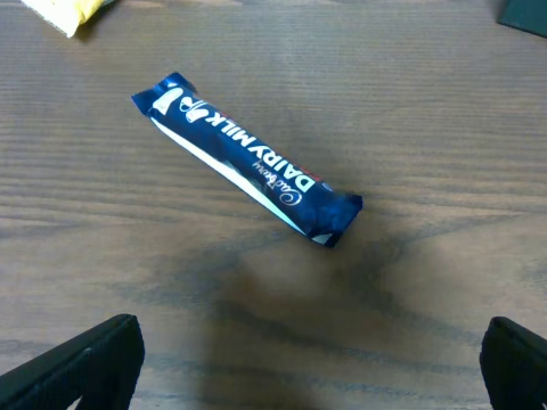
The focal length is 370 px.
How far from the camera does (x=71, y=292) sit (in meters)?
0.21

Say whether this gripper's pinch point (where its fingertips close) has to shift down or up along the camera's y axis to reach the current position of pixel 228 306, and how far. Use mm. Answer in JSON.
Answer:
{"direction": "down", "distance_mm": 19}

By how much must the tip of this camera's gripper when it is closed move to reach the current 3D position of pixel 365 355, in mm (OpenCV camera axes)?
(37, 41, 84)

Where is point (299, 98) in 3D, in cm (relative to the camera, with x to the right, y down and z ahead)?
(1.7, -7.1, 24.6)

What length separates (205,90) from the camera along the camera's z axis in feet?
0.83

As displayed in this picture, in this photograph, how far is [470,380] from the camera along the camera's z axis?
0.557ft

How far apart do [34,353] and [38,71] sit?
0.19 meters

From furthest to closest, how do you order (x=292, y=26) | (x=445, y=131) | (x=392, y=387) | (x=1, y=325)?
(x=292, y=26) → (x=445, y=131) → (x=1, y=325) → (x=392, y=387)

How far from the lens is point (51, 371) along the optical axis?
0.07m

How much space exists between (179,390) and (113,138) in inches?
6.14

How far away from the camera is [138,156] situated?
0.778 feet

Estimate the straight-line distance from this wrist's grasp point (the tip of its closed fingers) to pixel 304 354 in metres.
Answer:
0.10

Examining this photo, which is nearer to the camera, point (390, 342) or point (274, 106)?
point (390, 342)

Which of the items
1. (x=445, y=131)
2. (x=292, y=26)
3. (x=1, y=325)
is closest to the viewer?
(x=1, y=325)

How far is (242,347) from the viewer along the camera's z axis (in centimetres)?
18.7

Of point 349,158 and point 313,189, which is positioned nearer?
point 313,189

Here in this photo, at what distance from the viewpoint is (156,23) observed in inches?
11.18

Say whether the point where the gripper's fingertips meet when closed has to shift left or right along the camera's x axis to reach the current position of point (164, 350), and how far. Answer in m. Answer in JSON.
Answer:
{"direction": "left", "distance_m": 0.062}

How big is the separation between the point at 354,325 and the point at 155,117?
0.17 meters

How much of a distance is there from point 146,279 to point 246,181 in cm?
7.5

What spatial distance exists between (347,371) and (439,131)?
0.15m

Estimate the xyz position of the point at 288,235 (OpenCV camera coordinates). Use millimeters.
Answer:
(9, 17, 208)

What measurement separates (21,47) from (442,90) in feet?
0.99

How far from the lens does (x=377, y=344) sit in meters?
0.18

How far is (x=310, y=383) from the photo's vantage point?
0.580ft

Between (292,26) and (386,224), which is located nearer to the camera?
(386,224)

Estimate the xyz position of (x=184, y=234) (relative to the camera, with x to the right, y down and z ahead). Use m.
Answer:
(-0.050, 0.016, 0.214)
